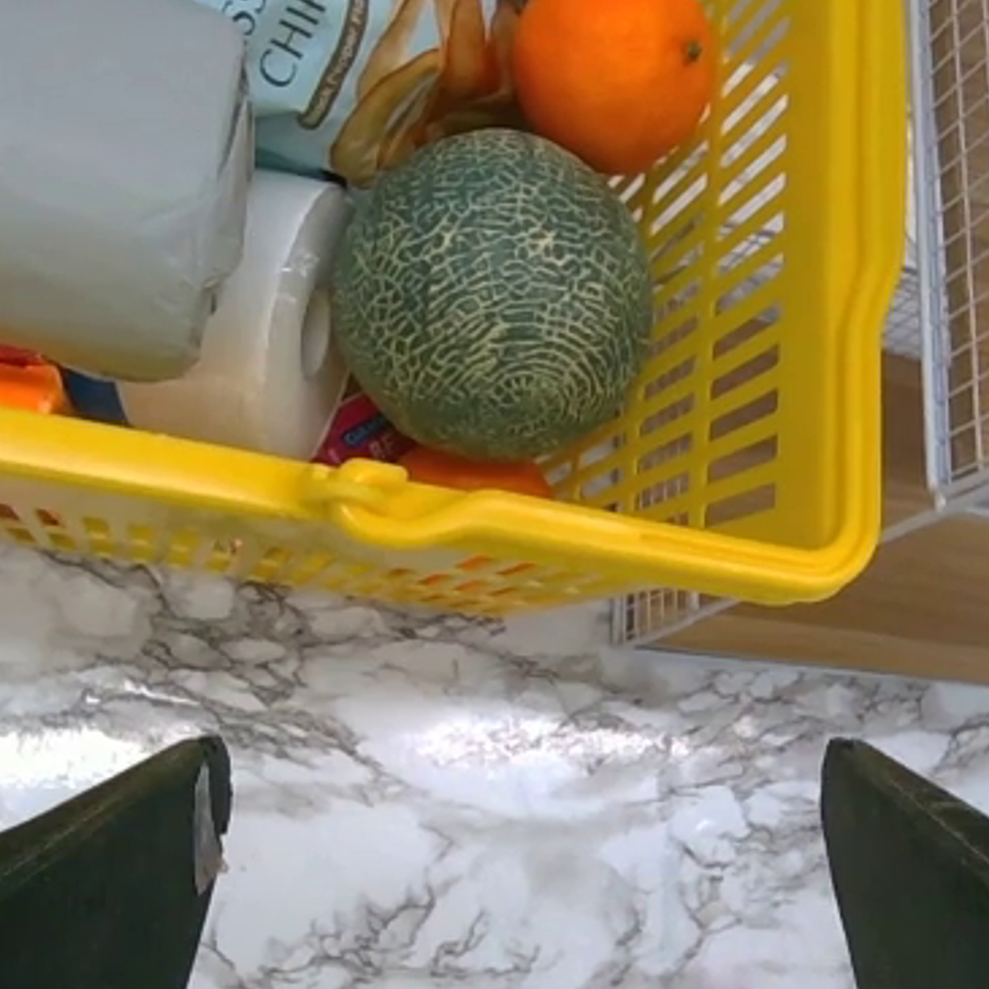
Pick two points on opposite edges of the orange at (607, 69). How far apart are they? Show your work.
True span: about 7.4 cm
Opposite edges: (513, 69), (716, 69)
Apparent span = 716 - 513 = 203 px
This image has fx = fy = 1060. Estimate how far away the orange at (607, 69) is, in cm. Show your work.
Depth = focal length * true span / apparent span = 1060 * 7.4 / 203 = 38.6 cm
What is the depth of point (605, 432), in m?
0.45
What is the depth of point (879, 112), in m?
0.33
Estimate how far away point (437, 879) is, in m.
0.48
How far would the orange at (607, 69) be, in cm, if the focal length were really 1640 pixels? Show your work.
Depth = focal length * true span / apparent span = 1640 * 7.4 / 203 = 59.8 cm
